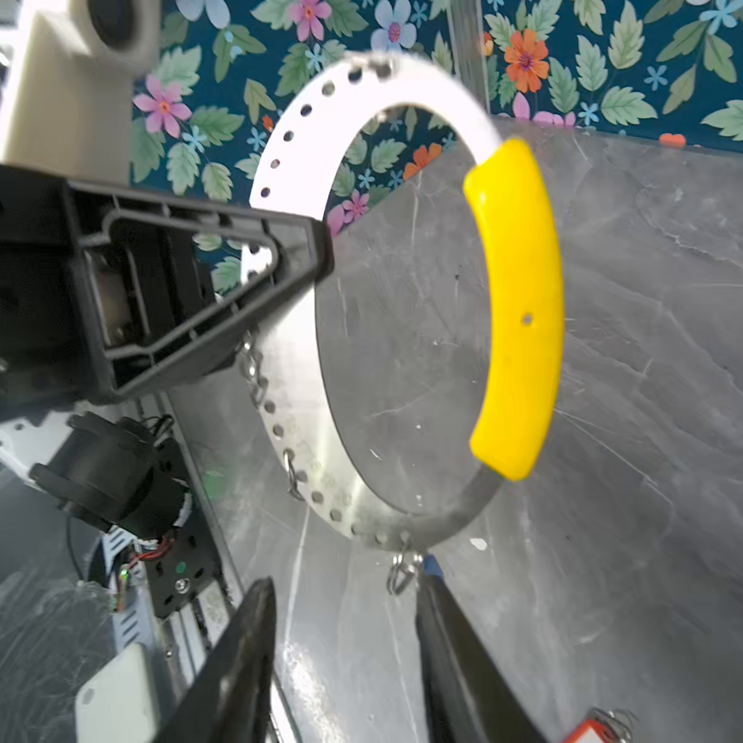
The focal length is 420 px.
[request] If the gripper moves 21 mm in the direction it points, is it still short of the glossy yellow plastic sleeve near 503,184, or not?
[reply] Yes.
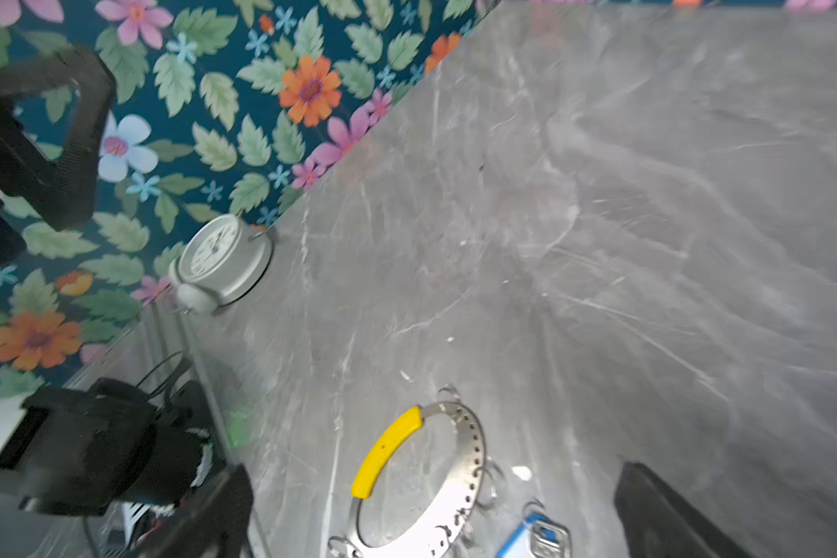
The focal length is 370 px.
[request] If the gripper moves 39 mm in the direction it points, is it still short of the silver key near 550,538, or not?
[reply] Yes.
